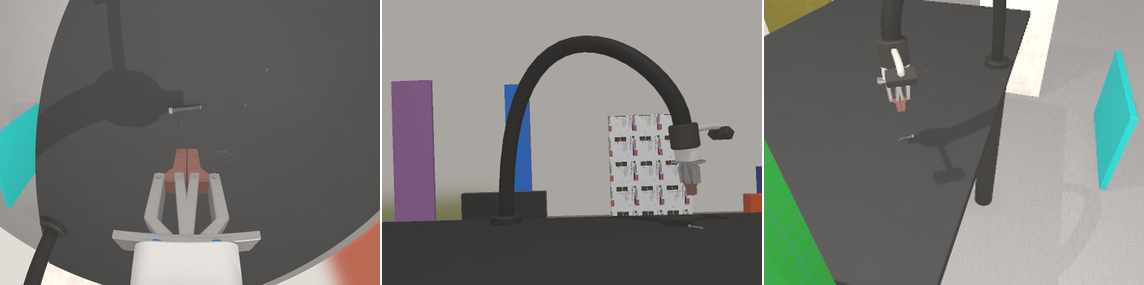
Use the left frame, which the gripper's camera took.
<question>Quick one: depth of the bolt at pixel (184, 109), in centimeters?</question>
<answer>22.6 cm.</answer>
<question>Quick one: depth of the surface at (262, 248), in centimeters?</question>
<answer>45.9 cm.</answer>
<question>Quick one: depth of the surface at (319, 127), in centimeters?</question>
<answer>24.5 cm.</answer>
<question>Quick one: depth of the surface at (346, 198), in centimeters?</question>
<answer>35.4 cm.</answer>
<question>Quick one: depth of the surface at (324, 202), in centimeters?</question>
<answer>35.3 cm.</answer>
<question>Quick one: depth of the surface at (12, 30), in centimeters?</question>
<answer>67.2 cm.</answer>
